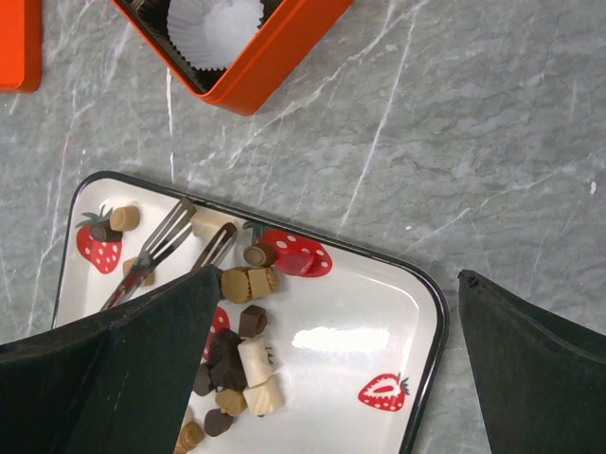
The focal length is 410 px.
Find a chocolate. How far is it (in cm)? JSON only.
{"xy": [255, 316], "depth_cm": 33.2}
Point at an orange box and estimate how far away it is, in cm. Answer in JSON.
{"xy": [235, 89], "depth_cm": 29.6}
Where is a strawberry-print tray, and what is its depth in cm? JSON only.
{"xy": [358, 319], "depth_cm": 32.6}
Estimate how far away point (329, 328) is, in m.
0.33
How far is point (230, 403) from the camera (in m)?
0.35
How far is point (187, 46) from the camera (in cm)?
32.5
